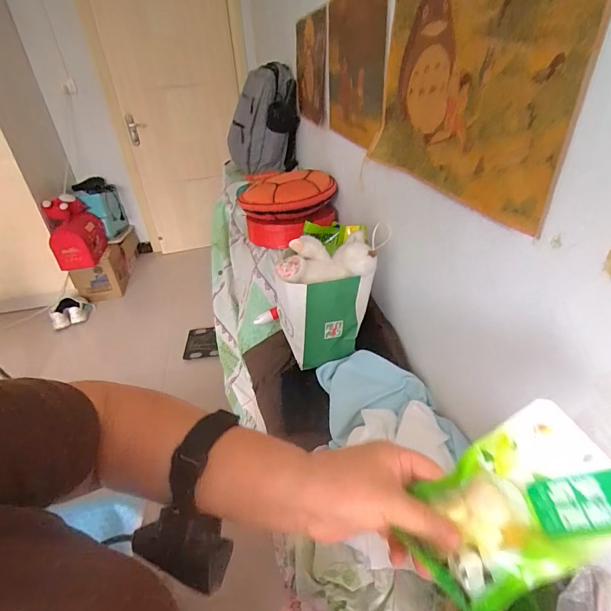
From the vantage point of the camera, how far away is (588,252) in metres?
0.345

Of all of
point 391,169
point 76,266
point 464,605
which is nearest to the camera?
point 464,605

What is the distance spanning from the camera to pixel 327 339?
2.685 ft

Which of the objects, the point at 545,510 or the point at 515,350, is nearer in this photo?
the point at 545,510

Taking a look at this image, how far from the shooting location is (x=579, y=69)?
319mm

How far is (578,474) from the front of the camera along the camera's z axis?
0.767ft

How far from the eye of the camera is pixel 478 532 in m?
0.240

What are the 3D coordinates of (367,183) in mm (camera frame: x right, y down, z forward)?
(136, -270, 811)

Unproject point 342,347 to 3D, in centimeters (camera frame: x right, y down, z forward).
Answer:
(8.5, 9.6, 83.8)

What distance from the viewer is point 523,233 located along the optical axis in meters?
0.422

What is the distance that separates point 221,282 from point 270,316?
0.404 meters

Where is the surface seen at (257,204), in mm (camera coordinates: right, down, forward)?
(-147, -307, 1118)

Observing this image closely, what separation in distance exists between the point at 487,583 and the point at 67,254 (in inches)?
111.09

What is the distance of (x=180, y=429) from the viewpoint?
285mm

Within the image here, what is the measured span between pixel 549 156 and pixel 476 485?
32.1cm

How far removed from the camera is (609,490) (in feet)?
0.737

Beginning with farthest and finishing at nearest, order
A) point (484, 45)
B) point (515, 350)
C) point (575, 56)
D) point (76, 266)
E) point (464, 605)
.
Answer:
point (76, 266) → point (515, 350) → point (484, 45) → point (575, 56) → point (464, 605)

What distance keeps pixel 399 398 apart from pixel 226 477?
54.2cm

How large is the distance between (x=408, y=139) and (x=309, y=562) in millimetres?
700

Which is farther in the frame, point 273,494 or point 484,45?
point 484,45

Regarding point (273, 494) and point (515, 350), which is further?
point (515, 350)

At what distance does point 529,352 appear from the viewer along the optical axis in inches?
18.13

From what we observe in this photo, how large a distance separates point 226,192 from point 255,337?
740 mm
